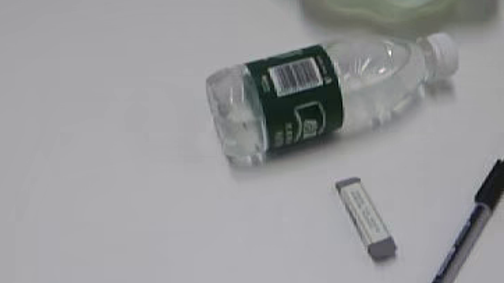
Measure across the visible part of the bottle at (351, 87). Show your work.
Actual span ≈ 17.3 cm
Edges: (215, 122), (457, 61)
Span in pixels = √((457 − 215)² + (122 − 61)²) = 250 px
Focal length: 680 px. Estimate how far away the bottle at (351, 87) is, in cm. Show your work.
Distance from the camera = focal length × actual span ÷ span in pixels = 680 × 17.3 ÷ 250 = 47.1 cm
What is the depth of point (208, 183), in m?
0.451
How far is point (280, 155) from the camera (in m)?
0.467
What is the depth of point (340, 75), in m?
0.445
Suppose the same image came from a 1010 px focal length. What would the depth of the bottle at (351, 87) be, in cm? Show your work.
Distance from the camera = focal length × actual span ÷ span in pixels = 1010 × 17.3 ÷ 250 = 69.9 cm
